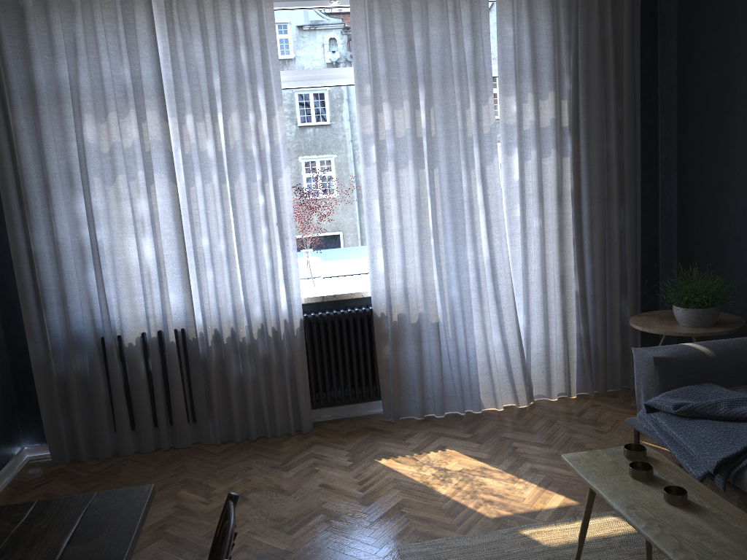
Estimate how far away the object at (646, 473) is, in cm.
202.7
